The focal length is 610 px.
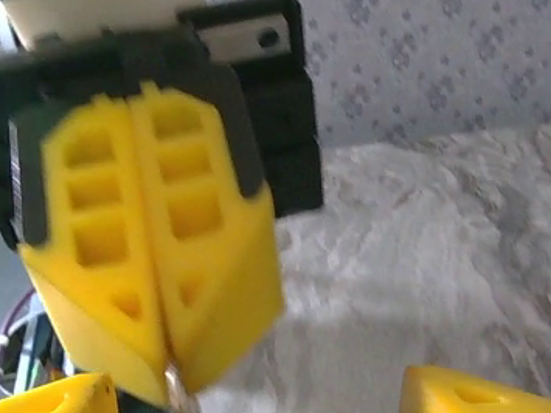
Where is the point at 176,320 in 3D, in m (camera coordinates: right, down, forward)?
(-0.018, 0.020, 0.109)

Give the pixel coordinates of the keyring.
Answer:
(179,406)

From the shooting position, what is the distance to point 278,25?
16.6 cm

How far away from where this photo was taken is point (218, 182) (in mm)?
123

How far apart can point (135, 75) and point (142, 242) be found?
45 mm

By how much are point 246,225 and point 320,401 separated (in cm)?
39.0

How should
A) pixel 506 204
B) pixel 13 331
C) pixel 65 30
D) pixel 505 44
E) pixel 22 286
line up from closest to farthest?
pixel 65 30, pixel 13 331, pixel 22 286, pixel 506 204, pixel 505 44

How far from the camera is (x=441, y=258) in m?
0.598

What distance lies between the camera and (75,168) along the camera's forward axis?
5.03 inches

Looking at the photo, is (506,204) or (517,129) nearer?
(506,204)

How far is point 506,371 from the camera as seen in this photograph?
49.7 cm

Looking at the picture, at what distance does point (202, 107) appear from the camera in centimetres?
13.2

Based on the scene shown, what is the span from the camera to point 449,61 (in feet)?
2.547

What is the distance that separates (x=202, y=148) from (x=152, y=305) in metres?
0.036

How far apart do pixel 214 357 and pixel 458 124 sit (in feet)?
2.575

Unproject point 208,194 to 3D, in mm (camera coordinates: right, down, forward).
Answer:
(-13, -2, 122)

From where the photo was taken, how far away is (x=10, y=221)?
17.7 cm

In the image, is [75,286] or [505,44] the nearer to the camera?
[75,286]
